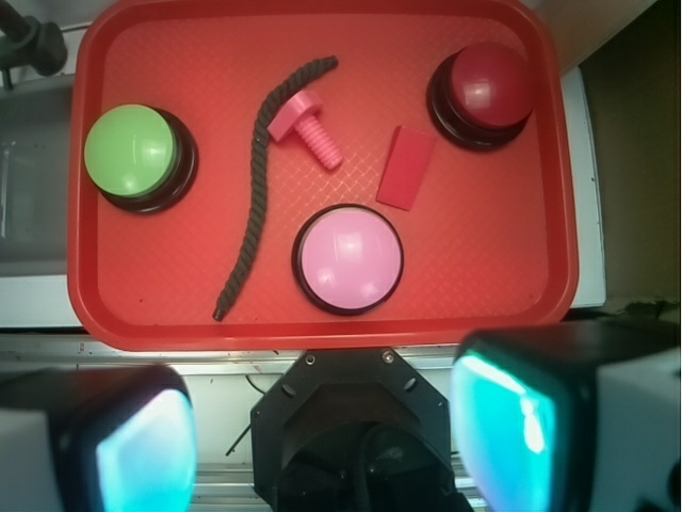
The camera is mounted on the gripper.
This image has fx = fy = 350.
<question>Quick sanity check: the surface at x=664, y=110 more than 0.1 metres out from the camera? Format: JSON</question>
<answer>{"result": true}</answer>
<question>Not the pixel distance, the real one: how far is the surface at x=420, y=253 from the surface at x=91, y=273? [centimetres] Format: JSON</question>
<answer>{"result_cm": 27.1}</answer>
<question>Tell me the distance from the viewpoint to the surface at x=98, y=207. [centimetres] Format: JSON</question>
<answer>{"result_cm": 28.7}</answer>
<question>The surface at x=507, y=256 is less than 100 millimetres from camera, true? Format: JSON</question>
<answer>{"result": false}</answer>
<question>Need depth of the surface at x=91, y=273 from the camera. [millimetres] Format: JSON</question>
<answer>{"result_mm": 280}</answer>
